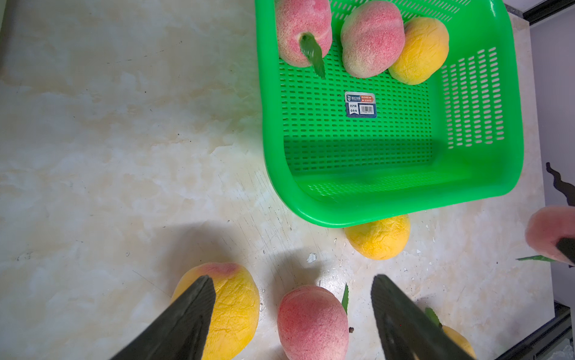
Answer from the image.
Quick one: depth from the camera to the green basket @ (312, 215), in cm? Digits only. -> 15.7
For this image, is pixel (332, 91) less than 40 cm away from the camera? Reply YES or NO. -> YES
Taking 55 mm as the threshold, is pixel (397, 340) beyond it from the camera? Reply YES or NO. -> YES
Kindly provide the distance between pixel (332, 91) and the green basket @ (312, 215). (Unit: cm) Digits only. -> 18.3
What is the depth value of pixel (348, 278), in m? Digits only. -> 0.284
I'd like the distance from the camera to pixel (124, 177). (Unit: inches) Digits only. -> 7.6
